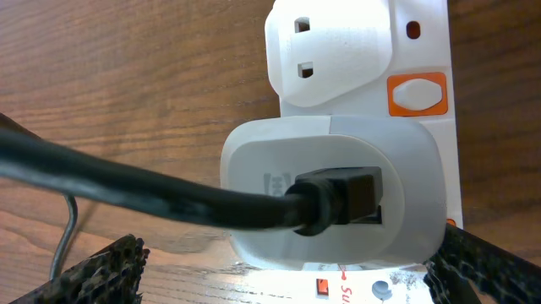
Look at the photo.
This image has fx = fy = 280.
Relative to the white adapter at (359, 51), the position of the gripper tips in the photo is lower.
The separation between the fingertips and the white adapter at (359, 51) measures 7.9 centimetres.
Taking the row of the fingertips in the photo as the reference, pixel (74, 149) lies above it.
